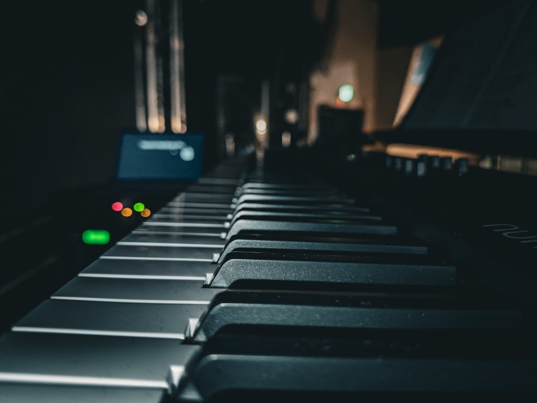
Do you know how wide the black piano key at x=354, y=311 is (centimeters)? 0.9 centimetres.
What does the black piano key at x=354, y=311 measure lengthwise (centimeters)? 8.7 centimetres.
